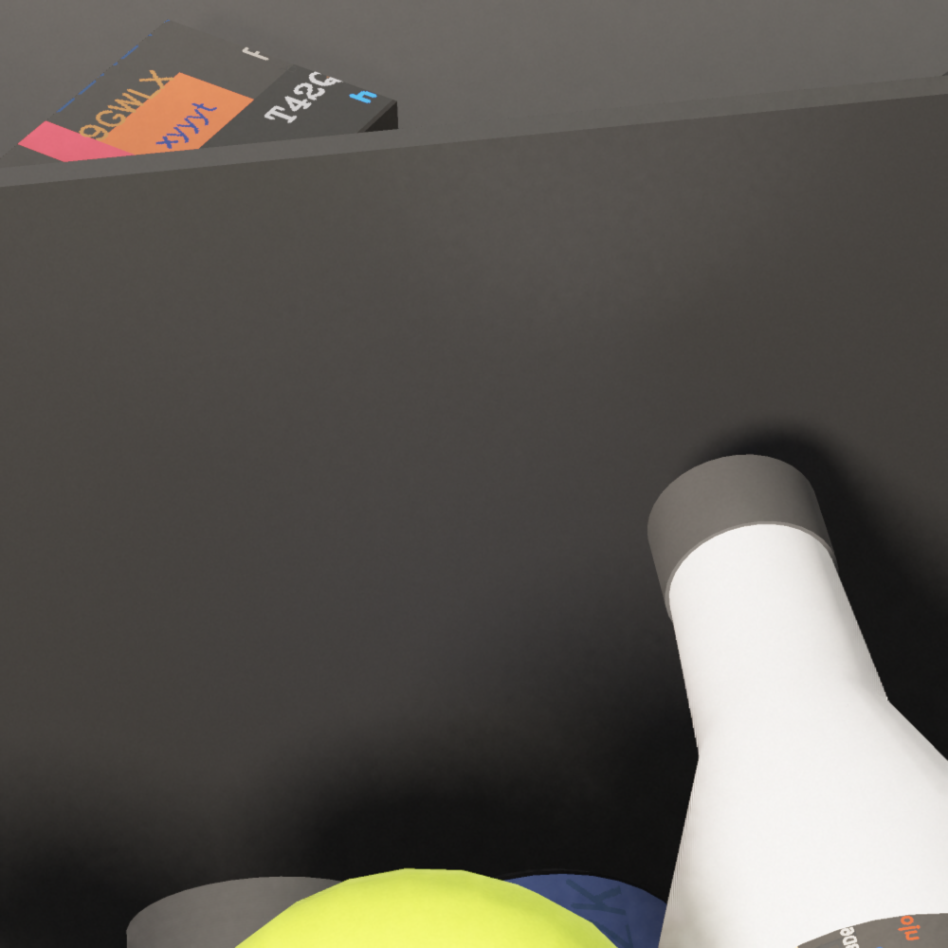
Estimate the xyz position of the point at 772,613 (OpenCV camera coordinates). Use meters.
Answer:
(0.048, 0.023, 0.505)

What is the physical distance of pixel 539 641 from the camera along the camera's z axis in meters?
0.593

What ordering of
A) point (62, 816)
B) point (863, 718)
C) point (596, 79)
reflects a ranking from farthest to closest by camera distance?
1. point (596, 79)
2. point (62, 816)
3. point (863, 718)

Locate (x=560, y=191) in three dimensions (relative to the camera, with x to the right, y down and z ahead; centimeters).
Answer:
(1.4, -4.7, 52.2)

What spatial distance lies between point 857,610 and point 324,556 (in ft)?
0.345

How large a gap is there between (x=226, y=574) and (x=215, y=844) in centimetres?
7.4

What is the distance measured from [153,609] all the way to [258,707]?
3.4 cm

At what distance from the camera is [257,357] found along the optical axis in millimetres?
537

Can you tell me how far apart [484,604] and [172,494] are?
0.066m

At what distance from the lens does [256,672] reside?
1.931 feet

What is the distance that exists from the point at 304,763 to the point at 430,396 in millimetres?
94

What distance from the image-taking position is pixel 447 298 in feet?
1.752

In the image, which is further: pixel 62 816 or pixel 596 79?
pixel 596 79

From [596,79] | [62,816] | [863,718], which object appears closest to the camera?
[863,718]

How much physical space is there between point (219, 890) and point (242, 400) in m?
0.089

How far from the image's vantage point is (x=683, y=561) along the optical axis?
0.525 m

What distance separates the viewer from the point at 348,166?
0.513 metres

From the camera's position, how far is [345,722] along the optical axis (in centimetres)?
60.1

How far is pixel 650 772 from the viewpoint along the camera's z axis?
2.043 ft

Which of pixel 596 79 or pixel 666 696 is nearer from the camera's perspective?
pixel 666 696

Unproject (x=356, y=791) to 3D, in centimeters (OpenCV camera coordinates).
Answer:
(-2.3, 6.2, 61.4)

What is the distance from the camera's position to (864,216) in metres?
0.535
